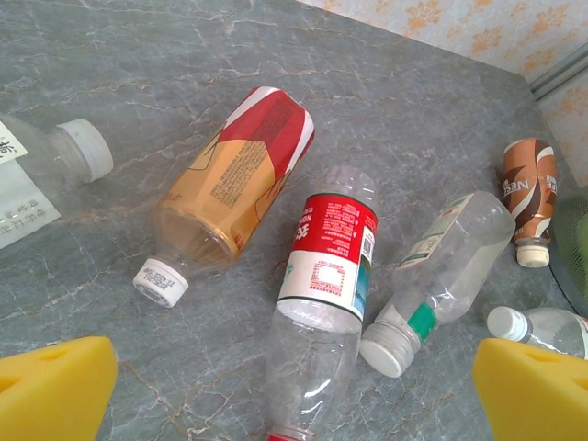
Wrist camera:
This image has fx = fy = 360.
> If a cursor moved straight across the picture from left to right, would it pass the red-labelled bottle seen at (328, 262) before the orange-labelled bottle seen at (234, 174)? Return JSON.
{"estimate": "no"}
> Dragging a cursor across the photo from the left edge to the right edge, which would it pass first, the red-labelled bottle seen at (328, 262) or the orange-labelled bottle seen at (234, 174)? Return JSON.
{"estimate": "the orange-labelled bottle"}
